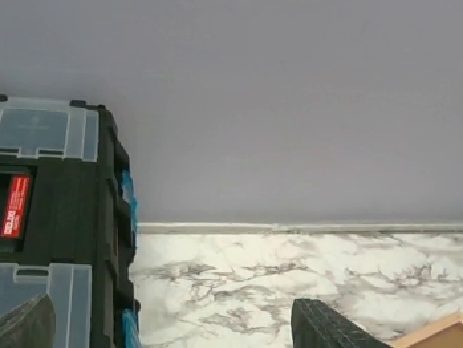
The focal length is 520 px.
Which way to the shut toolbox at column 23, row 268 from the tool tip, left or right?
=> left
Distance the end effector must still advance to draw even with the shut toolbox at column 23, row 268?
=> 17.9 centimetres
